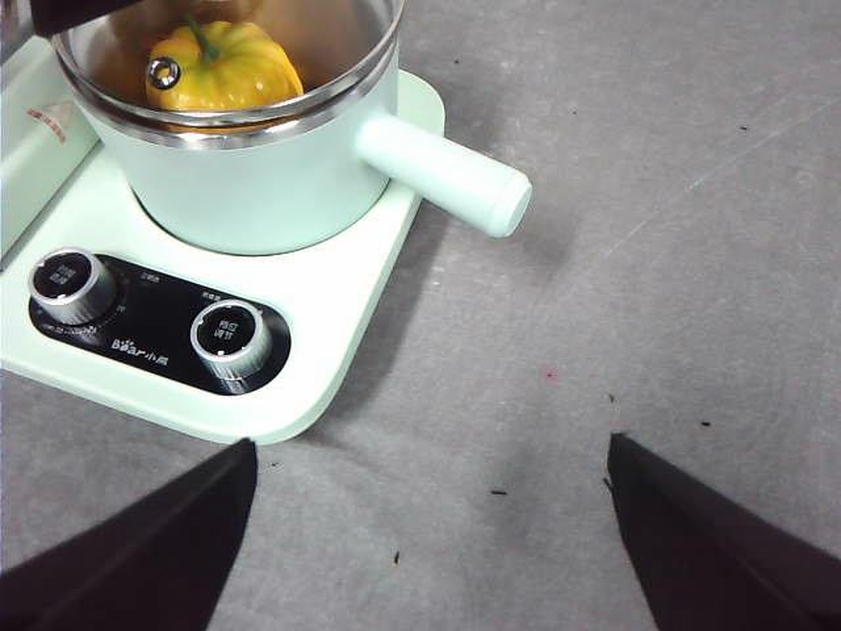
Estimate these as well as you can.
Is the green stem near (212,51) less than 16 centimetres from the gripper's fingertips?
nope
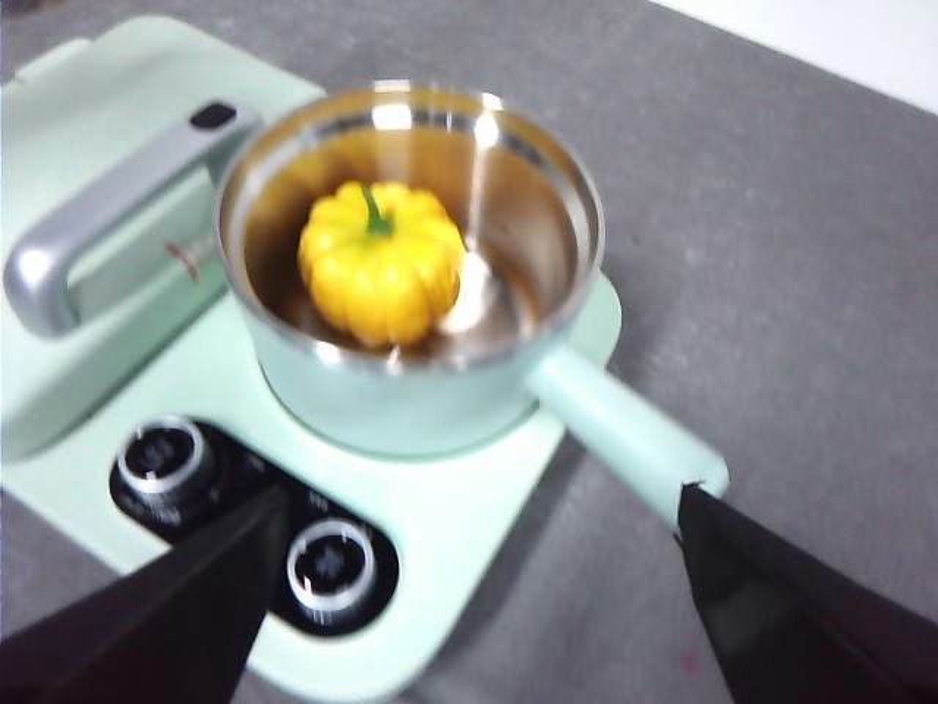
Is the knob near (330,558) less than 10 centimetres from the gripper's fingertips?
nope
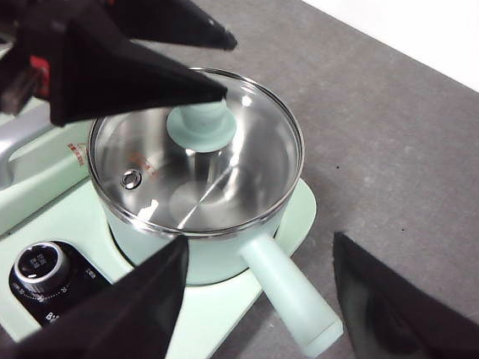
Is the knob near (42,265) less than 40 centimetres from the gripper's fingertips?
yep
